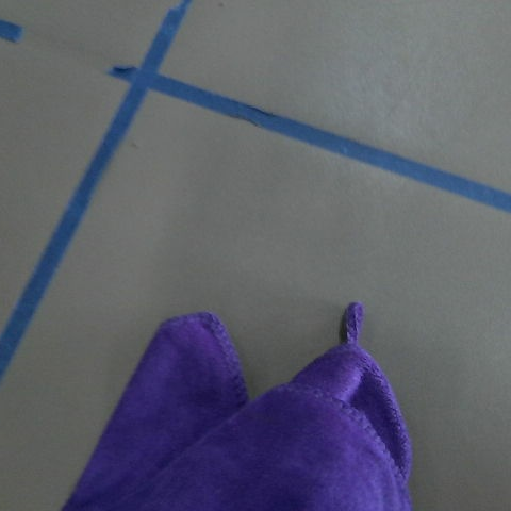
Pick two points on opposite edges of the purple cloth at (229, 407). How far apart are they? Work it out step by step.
Actual size ≈ 12.0 cm
Edge pixels: (117, 407), (398, 407)
Size in the image = 398 − 117 = 281 px
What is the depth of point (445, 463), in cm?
22.2
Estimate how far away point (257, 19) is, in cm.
27.2
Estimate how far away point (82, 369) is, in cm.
22.6
